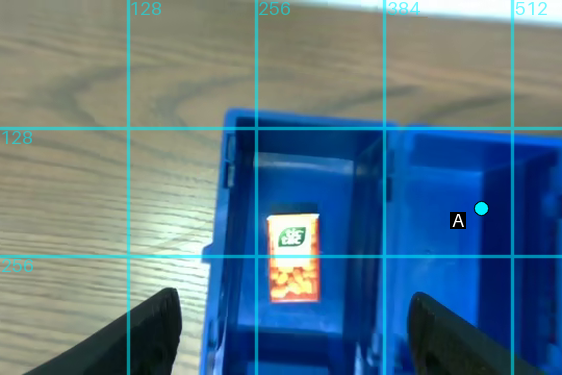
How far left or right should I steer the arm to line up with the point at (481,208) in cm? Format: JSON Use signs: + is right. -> {"right_cm": 13.7}
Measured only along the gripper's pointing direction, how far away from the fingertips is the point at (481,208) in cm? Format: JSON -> {"value_cm": 16.0}
